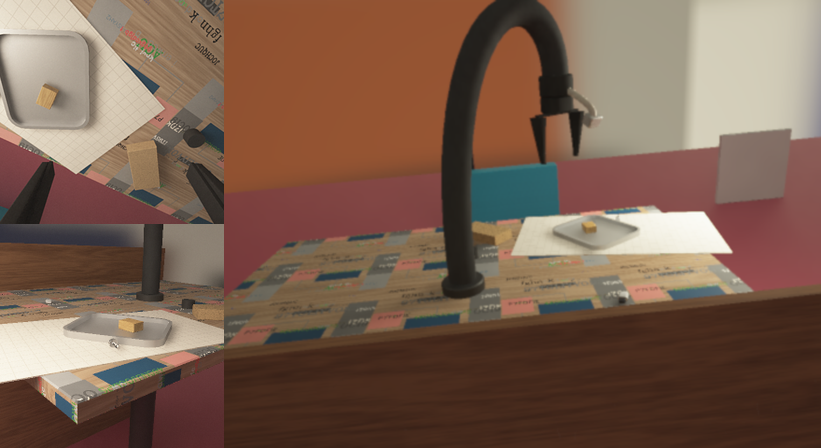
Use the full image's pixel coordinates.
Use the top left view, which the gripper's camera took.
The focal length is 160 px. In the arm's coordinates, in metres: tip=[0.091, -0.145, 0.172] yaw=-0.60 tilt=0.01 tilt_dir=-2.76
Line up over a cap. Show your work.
Cap: pixel (193, 138)
Going straight down, the gripper lands at: (108, 78)
Error right in the picture ≈ 0.184 m
Error up in the picture ≈ -0.119 m
Picture right, in the arm's axes = (cos(yaw), sin(yaw)) = (cos(-0.60), sin(-0.60)) = (0.825, -0.565)
Picture up, in the arm's axes = (-sin(yaw), cos(yaw)) = (0.565, 0.825)
Move = error right × picture right + error up × picture up = 0.184 × (0.825, -0.565) + (-0.119) × (0.565, 0.825) = (0.085, -0.202) m
New position = tip + move = (0.091, -0.145) + (0.085, -0.202) = (0.176, -0.347) m
Length of the move = √(0.085² + (-0.202)²) = 0.219 m
Already lined up (within 0.02 m)? 0.219 ≥ 0.02, so no
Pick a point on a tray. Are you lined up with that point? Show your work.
Tray: pixel (37, 67)
Going straight down, the gripper lands at: (108, 78)
Error right in the picture ≈ -0.130 m
Error up in the picture ≈ 0.020 m
Picture right, in the arm's axes = (cos(yaw), sin(yaw)) = (cos(-0.60), sin(-0.60)) = (0.825, -0.565)
Picture up, in the arm's axes = (-sin(yaw), cos(yaw)) = (0.565, 0.825)
Move = error right × picture right + error up × picture up = -0.130 × (0.825, -0.565) + 0.020 × (0.565, 0.825) = (-0.096, 0.090) m
New position = tip + move = (0.091, -0.145) + (-0.096, 0.090) = (-0.005, -0.055) m
Length of the move = √((-0.096)² + 0.090²) = 0.132 m
Lined up (within 0.02 m)? 0.132 ≥ 0.02, so no
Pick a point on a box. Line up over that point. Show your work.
Box: pixel (143, 165)
Going straight down, the gripper lands at: (108, 78)
Error right in the picture ≈ 0.088 m
Error up in the picture ≈ -0.194 m
Picture right, in the arm's axes = (cos(yaw), sin(yaw)) = (cos(-0.60), sin(-0.60)) = (0.825, -0.565)
Picture up, in the arm's axes = (-sin(yaw), cos(yaw)) = (0.565, 0.825)
Move = error right × picture right + error up × picture up = 0.088 × (0.825, -0.565) + (-0.194) × (0.565, 0.825) = (-0.037, -0.210) m
New position = tip + move = (0.091, -0.145) + (-0.037, -0.210) = (0.054, -0.355) m
Length of the move = √((-0.037)² + (-0.210)²) = 0.213 m
Already lined up (within 0.02 m)? 0.213 ≥ 0.02, so no
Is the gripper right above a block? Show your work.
Block: pixel (47, 96)
Going straight down, the gripper lands at: (108, 78)
Error right in the picture ≈ -0.114 m
Error up in the picture ≈ -0.028 m
Picture right, in the arm's axes = (cos(yaw), sin(yaw)) = (cos(-0.60), sin(-0.60)) = (0.825, -0.565)
Picture up, in the arm's axes = (-sin(yaw), cos(yaw)) = (0.565, 0.825)
Move = error right × picture right + error up × picture up = -0.114 × (0.825, -0.565) + (-0.028) × (0.565, 0.825) = (-0.110, 0.041) m
New position = tip + move = (0.091, -0.145) + (-0.110, 0.041) = (-0.019, -0.104) m
Length of the move = √((-0.110)² + 0.041²) = 0.117 m
Lined up (within 0.02 m)? 0.117 ≥ 0.02, so no
